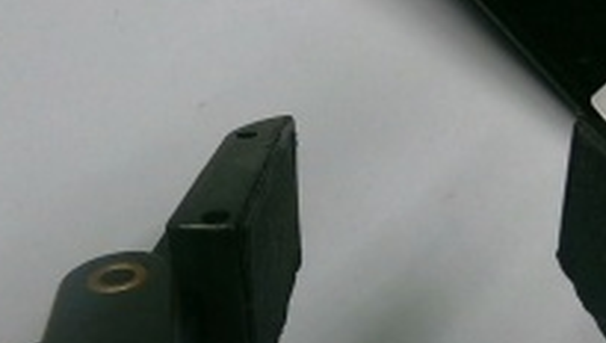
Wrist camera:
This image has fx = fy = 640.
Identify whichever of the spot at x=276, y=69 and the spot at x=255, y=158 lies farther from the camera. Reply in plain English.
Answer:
Of the two, the spot at x=276, y=69 and the spot at x=255, y=158, the farther is the spot at x=276, y=69.
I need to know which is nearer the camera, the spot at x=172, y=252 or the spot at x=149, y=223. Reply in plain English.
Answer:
Of the spot at x=172, y=252 and the spot at x=149, y=223, nearest the camera position is the spot at x=172, y=252.
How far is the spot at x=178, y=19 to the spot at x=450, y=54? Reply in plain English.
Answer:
The vector from the spot at x=178, y=19 to the spot at x=450, y=54 has a length of 7.2 centimetres.
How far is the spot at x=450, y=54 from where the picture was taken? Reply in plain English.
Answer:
Along the camera's viewing axis, the spot at x=450, y=54 is 16.8 centimetres out.
